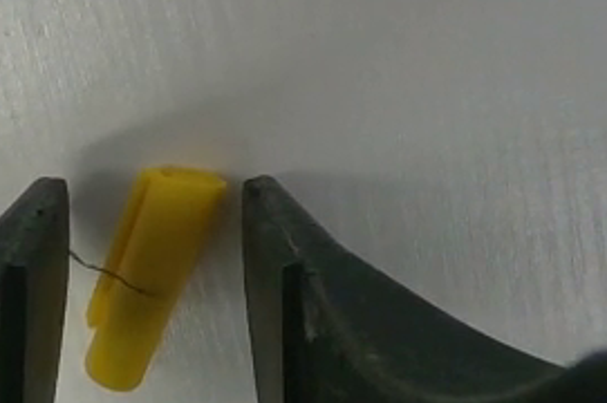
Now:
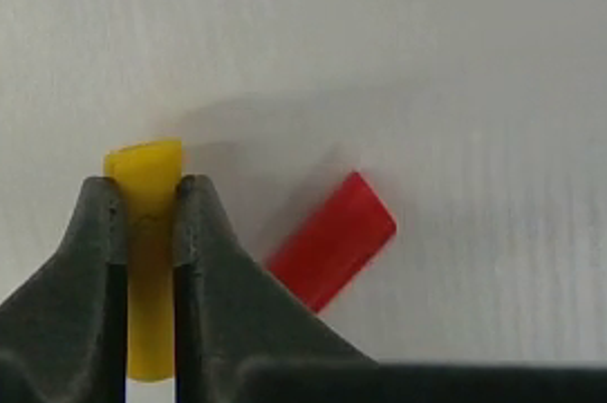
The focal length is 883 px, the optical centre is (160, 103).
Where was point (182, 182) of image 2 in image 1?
on the gripper
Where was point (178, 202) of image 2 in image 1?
on the gripper
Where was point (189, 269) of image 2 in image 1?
on the gripper
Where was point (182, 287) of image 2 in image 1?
on the gripper
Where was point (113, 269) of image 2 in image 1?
on the gripper
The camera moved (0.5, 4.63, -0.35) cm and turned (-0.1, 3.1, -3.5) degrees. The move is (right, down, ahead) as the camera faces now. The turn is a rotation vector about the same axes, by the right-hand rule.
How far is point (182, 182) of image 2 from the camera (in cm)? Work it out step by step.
Match in image 1: it moves with the camera, so can't triangulate
Depth ≈ 14.1 cm
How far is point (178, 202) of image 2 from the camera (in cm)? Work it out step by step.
Match in image 1: it moves with the camera, so can't triangulate
Depth ≈ 13.1 cm
